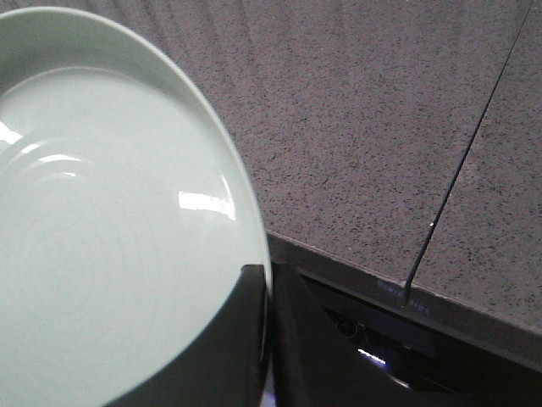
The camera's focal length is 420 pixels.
What's the front-to-back distance from pixel 193,370 to pixel 534,223, relative to the camera?
a. 0.240 m b. 0.066 m c. 0.035 m d. 0.126 m
a
What's the front-to-back distance from pixel 72,58 to pixel 511,176, relative to the camera?
a. 0.169 m b. 0.363 m
a
What's the front-to-back distance from the pale mint-green plate seen at 110,220 to pixel 499,47, relative to the camera?
a. 0.297 m b. 0.145 m
a
What's the front-to-back distance from pixel 44,288 to pixel 357,288, relative to the camera?
a. 0.174 m b. 0.303 m
a
